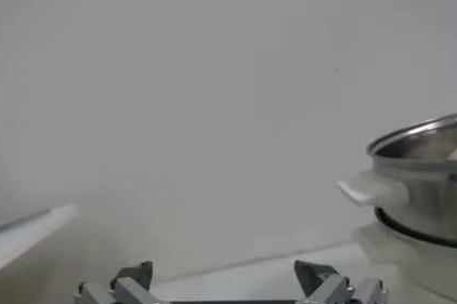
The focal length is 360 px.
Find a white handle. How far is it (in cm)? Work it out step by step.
Location: (374, 190)
Endpoints: (341, 189), (407, 189)
Span in pixels = 407 - 341 = 66 px
Physical span ≈ 6.3 cm
Distance = focal length · physical span / span in pixels = 360 · 6.3 / 66 = 34.4 cm
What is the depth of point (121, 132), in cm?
68.1
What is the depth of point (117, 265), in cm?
73.0
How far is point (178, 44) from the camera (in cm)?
64.3
